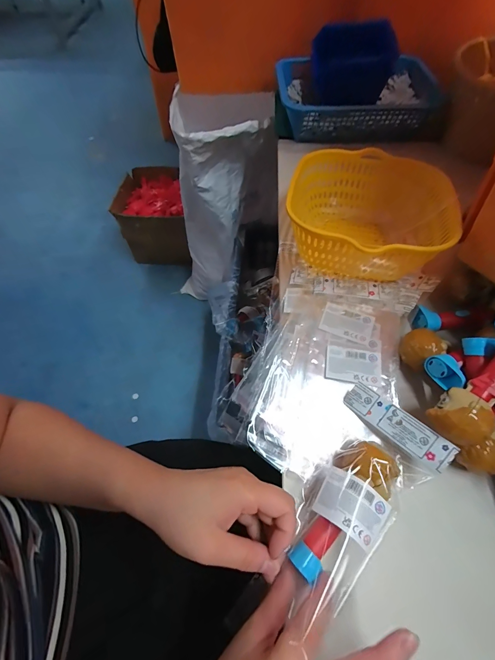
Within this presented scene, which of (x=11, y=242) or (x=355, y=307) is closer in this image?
(x=355, y=307)

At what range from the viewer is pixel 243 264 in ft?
2.806

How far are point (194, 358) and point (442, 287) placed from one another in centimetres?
92.5

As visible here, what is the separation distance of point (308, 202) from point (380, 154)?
0.358ft

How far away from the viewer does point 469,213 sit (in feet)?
1.046

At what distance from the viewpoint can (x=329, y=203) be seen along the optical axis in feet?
1.479

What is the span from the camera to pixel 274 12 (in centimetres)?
65.3

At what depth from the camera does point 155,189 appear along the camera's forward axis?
1.234 m

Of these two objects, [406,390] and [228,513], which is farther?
[406,390]

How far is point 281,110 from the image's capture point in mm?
607

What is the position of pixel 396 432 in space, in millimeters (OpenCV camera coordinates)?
(141, 97, 275)

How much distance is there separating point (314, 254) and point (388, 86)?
48.8 cm

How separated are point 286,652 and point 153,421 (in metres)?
0.894

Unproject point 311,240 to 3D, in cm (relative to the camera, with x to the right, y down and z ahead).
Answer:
(7.2, -10.1, 32.8)

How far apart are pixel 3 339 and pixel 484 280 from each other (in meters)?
1.555

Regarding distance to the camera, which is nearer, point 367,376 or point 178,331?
point 367,376

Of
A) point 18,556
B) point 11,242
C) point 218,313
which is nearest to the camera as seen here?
point 18,556

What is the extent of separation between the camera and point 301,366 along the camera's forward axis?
0.326 metres

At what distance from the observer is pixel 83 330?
128.2 cm

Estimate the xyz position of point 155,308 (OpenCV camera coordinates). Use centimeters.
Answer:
(-42.1, -10.1, 133.3)

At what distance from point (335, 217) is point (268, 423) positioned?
1.086 ft

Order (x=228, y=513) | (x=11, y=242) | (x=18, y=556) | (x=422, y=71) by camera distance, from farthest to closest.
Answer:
(x=11, y=242) > (x=422, y=71) > (x=18, y=556) > (x=228, y=513)

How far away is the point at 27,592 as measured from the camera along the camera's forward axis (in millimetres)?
242
